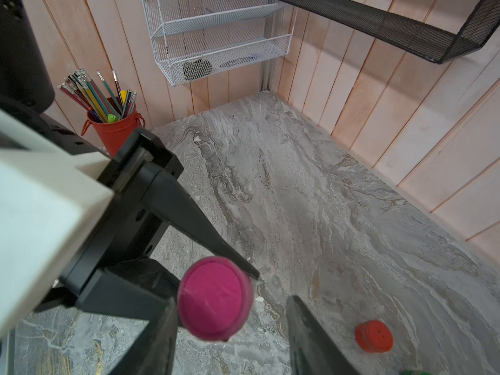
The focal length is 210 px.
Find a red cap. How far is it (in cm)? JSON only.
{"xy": [372, 332], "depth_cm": 28.1}
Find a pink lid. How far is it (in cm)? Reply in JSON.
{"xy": [205, 315], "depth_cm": 9.5}
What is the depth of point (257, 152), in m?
0.538
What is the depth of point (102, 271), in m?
0.105
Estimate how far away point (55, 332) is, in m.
0.309
